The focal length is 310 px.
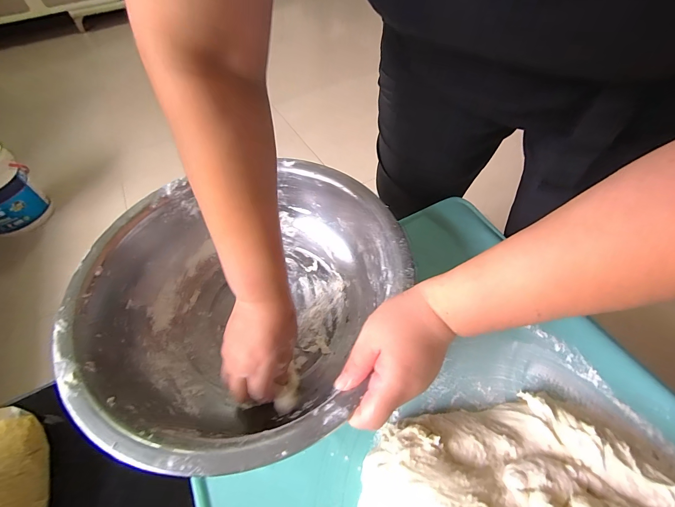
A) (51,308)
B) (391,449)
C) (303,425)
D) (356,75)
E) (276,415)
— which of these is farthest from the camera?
(51,308)

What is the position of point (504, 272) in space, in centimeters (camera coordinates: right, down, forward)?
(11.2, 1.3, 20.6)

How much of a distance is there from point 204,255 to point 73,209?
4.266ft

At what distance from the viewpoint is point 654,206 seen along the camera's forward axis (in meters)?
0.163

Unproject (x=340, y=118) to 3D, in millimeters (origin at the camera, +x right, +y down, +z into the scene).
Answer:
(5, -245, 557)

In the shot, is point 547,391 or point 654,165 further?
point 547,391

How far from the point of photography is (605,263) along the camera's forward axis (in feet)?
0.574

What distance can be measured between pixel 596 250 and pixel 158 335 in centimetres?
42.6

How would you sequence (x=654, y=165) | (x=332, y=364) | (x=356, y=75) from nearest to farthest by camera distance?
(x=654, y=165) < (x=332, y=364) < (x=356, y=75)

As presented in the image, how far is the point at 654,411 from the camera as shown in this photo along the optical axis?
312 mm

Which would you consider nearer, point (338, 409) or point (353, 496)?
point (338, 409)

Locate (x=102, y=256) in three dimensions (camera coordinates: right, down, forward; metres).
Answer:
(-0.261, 0.004, 0.340)

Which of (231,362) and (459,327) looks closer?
(459,327)

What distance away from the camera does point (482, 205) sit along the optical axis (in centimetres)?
52.5

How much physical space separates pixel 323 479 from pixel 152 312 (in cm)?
27.5

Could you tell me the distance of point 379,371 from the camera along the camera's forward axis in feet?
0.753

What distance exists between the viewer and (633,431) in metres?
0.299

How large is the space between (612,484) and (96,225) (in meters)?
1.725

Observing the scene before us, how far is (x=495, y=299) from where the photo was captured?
20.9 cm

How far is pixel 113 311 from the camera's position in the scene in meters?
0.335

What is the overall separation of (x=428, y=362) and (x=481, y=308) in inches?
2.25

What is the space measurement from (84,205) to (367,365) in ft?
5.184

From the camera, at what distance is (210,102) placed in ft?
0.734
